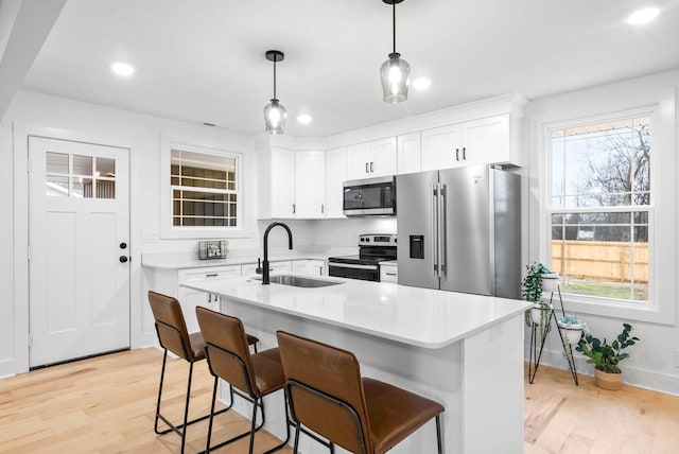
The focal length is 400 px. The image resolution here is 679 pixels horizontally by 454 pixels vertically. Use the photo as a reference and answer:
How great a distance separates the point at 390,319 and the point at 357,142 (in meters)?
3.55

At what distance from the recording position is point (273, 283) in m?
2.53

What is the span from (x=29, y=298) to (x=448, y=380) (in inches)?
146

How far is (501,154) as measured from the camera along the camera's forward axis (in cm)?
356

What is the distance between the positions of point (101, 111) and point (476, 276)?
3869mm

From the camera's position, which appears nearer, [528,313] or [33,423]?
[33,423]

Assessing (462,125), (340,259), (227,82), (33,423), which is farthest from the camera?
(340,259)

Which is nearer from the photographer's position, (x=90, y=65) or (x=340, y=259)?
(x=90, y=65)

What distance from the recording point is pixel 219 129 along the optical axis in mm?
4793

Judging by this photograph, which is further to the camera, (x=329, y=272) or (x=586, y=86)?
(x=329, y=272)

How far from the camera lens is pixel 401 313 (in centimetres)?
167

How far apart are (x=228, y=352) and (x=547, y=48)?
8.81ft

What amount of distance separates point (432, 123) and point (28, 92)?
3717 mm

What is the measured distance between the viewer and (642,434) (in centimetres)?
238

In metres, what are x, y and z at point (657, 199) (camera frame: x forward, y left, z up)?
(3.08, -2.48, 0.21)

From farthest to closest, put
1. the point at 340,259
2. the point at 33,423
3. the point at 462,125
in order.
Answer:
the point at 340,259 > the point at 462,125 > the point at 33,423

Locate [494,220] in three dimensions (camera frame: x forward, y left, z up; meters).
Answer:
(3.34, -1.31, 0.06)

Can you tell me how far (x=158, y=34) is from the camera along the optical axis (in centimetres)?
243

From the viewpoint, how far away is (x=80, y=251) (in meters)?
3.76

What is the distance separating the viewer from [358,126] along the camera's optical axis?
468cm

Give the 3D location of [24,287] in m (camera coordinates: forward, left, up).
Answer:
(3.46, 2.75, -0.53)

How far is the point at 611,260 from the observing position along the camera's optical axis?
336 cm

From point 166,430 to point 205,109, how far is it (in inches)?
114
